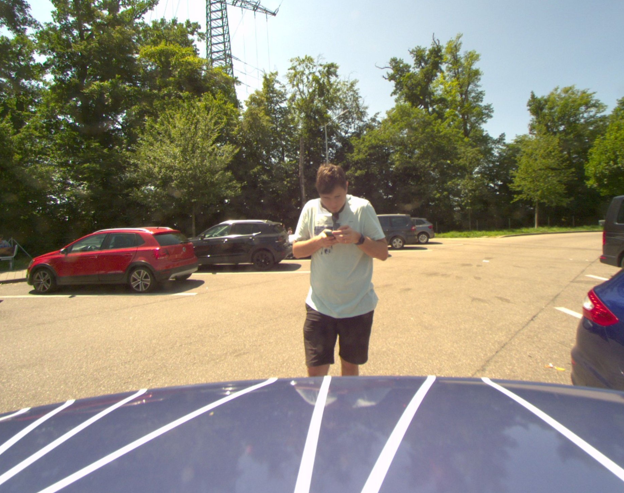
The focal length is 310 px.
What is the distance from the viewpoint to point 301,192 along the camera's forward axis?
1058 inches

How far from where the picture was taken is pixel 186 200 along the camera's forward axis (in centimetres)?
1687

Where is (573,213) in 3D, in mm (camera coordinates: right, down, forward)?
(30979, -3870, 34322)

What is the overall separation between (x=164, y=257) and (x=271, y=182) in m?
17.0

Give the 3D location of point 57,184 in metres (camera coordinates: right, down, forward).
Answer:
(-15.38, -3.85, 19.44)

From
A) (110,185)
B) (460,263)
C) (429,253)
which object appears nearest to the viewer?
(460,263)

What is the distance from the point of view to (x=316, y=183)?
2754 centimetres

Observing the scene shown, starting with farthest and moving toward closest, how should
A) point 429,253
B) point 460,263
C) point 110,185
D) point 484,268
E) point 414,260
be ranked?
point 110,185 > point 429,253 > point 414,260 > point 460,263 > point 484,268

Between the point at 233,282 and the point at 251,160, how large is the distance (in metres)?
17.8

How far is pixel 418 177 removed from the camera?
28.2 m

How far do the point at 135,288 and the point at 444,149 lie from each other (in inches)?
1028

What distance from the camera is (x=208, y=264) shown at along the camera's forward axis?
9.81 m

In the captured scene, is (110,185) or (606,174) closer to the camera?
(110,185)

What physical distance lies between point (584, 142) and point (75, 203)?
52844mm

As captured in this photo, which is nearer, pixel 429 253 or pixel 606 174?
pixel 429 253

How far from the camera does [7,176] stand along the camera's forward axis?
40.5 ft

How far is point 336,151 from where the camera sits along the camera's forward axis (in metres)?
29.5

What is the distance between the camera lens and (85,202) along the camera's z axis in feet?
69.2

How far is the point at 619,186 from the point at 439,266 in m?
28.0

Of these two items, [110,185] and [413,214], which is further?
[413,214]

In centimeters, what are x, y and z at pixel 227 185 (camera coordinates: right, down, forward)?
(-484, -362, 1811)

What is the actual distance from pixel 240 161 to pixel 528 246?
2015 centimetres

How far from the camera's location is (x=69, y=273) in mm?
7391
